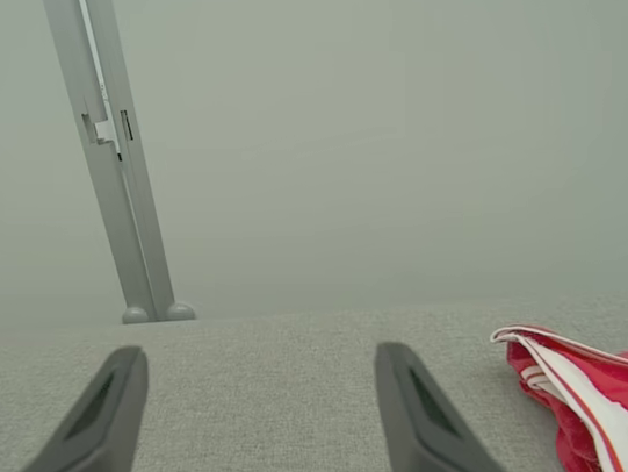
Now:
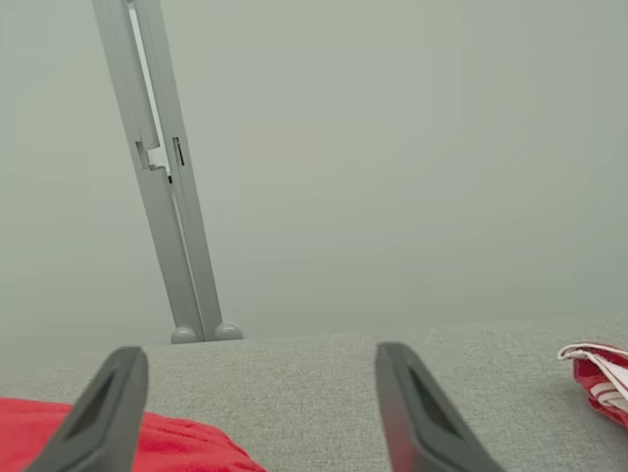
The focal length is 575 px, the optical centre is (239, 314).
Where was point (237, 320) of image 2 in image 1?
[189, 300]
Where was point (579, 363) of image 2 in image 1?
[512, 346]
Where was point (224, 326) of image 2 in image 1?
[177, 306]
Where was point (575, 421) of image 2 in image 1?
[505, 404]
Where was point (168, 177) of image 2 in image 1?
[118, 154]
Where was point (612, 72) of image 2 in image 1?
[562, 55]
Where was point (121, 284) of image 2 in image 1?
[69, 263]
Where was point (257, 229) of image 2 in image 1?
[208, 208]
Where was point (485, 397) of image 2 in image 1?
hidden
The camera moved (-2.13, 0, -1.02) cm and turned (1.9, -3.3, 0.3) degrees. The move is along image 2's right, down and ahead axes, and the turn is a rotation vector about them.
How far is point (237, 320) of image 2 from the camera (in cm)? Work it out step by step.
Same point in image 1: (189, 300)
Lens distortion: small
Corrected for the turn = (189, 300) rotated by (-1.9, 3.3, -0.3) degrees = (222, 319)
Parallax in x = 222 - 237 = -15 px
Pixels from centre = 222 - 239 = -17 px
Depth = (focal length * move right - pixels from centre * move ahead) / parallax = (575 * (-2.13) - (-17) * (-1.02)) / (-15) = (-1224.75 - 17.34) / (-15) = -1242.09 / (-15) = 82.8 cm
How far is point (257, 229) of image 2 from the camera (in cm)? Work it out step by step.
Same point in image 1: (208, 208)
Lens distortion: small
Corrected for the turn = (208, 208) rotated by (-1.9, 3.3, -0.3) degrees = (241, 228)
Parallax in x = 241 - 257 = -16 px
Pixels from centre = 241 - 239 = 2 px
Depth = (focal length * move right - pixels from centre * move ahead) / parallax = (575 * (-2.13) - 2 * (-1.02)) / (-16) = (-1224.75 - (-2.04)) / (-16) = -1222.71 / (-16) = 76.4 cm
